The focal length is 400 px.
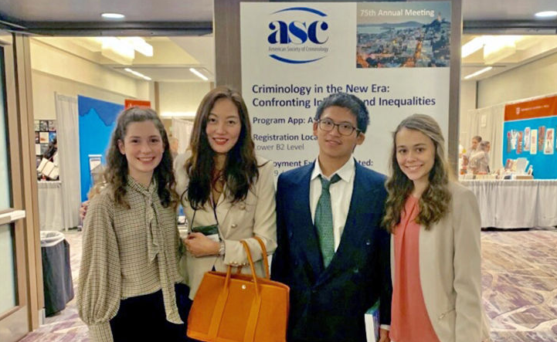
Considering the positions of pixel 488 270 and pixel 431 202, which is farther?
pixel 488 270

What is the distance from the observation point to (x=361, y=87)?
254 centimetres

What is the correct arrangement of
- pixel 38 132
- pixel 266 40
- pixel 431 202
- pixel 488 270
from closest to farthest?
1. pixel 431 202
2. pixel 266 40
3. pixel 488 270
4. pixel 38 132

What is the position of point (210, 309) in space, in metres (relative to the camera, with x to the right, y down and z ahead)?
(-0.26, 0.53, 1.52)

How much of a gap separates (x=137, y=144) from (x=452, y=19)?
2103mm

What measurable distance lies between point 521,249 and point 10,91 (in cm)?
684

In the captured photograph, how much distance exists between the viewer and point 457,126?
2.62 metres

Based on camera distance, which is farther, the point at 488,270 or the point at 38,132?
the point at 38,132

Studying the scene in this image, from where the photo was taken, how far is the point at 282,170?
101 inches

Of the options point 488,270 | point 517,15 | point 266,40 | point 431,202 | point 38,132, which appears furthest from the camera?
point 38,132

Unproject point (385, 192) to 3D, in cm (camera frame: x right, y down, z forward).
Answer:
(42, 8, 155)

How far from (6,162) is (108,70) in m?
7.42

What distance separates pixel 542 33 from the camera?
3264 mm

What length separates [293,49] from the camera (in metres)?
2.52

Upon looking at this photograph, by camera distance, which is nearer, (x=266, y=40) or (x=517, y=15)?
(x=266, y=40)

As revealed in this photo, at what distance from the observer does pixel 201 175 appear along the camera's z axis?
1.62m

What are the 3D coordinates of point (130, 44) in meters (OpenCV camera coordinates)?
(-2.71, -2.32, 7.28)

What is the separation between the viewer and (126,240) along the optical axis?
4.98ft

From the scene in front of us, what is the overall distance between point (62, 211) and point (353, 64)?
6.65 m

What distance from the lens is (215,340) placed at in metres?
1.50

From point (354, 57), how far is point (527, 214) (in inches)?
254

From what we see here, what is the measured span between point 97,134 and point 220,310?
7062mm

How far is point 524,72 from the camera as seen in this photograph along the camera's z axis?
30.4 feet
